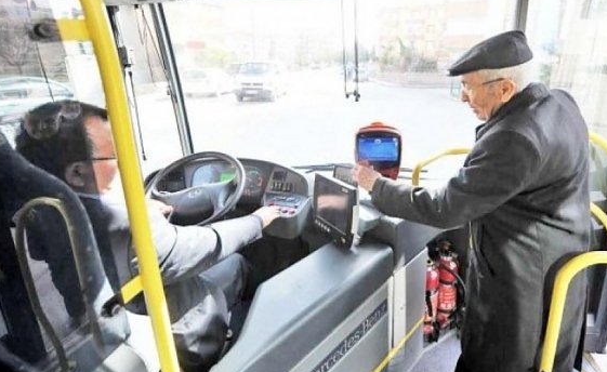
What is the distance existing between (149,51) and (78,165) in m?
2.04

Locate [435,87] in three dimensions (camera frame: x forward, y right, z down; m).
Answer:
(2.35, 0.76, -0.57)

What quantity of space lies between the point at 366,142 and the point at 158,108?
1.52m

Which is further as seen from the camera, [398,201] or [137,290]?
[398,201]

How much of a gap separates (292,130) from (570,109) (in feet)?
5.55

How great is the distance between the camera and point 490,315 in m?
1.48

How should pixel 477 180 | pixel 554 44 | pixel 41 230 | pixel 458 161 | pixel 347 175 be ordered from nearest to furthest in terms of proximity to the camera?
pixel 41 230, pixel 477 180, pixel 347 175, pixel 554 44, pixel 458 161

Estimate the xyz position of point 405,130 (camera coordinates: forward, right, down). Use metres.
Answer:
(2.59, 0.64, -0.35)

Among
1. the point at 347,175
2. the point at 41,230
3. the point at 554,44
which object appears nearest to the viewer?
the point at 41,230

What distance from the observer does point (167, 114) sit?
2789 millimetres

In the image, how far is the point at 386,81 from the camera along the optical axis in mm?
2372

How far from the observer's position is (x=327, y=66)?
2.37 m

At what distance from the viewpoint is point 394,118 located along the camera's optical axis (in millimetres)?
2533

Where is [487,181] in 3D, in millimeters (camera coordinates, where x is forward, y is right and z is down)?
(1262, 566, -15)

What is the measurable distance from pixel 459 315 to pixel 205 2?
239 centimetres

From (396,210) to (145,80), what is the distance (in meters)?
1.88

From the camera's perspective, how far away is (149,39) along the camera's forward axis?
257cm

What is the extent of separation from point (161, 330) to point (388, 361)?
133cm

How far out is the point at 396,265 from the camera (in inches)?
69.2

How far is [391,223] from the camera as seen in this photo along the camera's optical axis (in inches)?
68.0

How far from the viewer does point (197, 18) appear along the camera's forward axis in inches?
97.9

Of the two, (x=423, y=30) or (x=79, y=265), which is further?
(x=423, y=30)

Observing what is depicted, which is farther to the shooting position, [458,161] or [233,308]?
[458,161]
